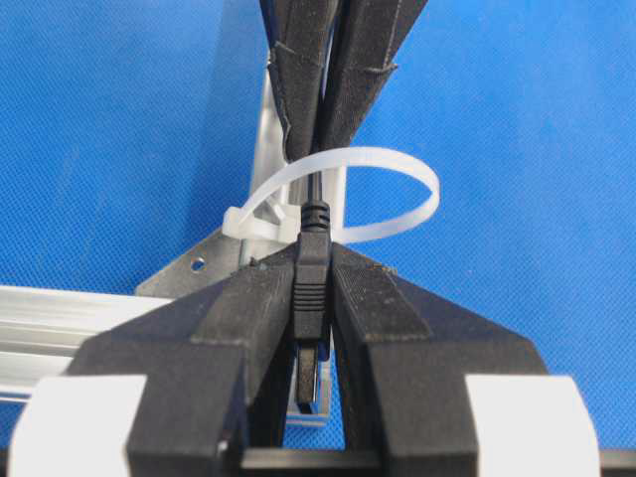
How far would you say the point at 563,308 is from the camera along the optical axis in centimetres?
21.4

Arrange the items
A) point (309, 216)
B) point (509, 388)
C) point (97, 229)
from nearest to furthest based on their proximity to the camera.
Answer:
point (509, 388) < point (309, 216) < point (97, 229)

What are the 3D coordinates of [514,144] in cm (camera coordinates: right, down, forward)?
(7.8, -3.4, 23.9)

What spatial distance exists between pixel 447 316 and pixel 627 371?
0.496ft

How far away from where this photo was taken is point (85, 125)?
0.232 metres

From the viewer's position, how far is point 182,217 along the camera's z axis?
0.219 m

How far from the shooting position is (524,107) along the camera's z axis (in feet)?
0.807

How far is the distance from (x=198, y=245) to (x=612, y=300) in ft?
0.464

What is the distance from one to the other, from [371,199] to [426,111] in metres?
0.045

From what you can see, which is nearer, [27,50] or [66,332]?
[66,332]

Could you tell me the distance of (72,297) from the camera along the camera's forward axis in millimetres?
176

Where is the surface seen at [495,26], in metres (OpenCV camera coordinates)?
(0.078, -0.086, 0.261)

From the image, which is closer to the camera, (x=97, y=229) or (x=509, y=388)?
(x=509, y=388)

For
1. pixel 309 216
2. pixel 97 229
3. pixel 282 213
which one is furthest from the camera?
pixel 97 229

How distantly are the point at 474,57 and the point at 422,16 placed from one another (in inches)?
1.09

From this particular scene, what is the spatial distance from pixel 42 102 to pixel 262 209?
0.108 meters

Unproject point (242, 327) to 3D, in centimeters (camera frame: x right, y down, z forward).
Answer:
(-0.8, 1.2, 8.2)

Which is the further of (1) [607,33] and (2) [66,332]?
(1) [607,33]

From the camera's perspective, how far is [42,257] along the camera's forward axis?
0.692 ft

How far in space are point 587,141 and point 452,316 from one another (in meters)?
0.183

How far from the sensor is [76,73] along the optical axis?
0.240 meters

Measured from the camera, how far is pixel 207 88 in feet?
0.790

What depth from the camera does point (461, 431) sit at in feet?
0.202
